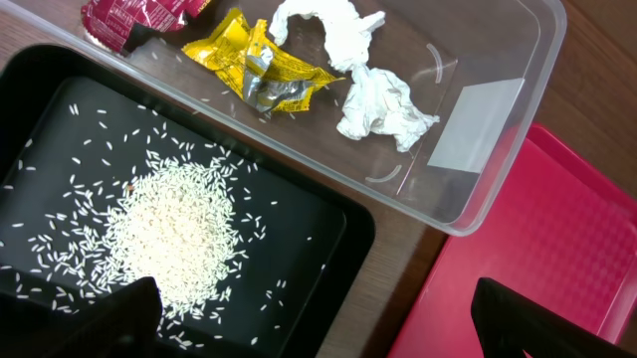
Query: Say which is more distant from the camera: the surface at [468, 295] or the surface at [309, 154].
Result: The surface at [468, 295]
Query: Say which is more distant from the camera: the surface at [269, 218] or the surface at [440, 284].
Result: The surface at [440, 284]
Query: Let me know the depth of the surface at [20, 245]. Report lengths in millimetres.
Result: Roughly 228 mm
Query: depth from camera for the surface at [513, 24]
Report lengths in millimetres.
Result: Roughly 248 mm
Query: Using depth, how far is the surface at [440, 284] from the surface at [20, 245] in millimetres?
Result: Roughly 361 mm
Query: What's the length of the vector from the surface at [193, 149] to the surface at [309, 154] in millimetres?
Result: Roughly 95 mm
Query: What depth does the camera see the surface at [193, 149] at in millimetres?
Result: Roughly 255 mm
